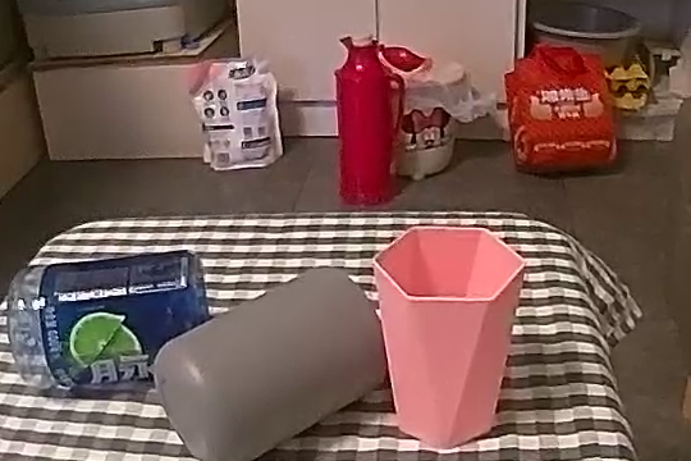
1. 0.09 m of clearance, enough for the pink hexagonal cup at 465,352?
Yes.
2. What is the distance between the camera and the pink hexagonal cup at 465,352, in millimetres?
Estimated at 349 mm.
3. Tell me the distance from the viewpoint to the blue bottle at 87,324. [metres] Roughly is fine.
Its depth is about 0.39 m.
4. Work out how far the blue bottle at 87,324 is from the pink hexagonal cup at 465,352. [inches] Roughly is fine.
About 8 in.
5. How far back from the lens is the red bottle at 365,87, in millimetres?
1542 mm.
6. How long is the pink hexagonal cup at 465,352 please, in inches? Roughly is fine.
Around 4 in, longest side.
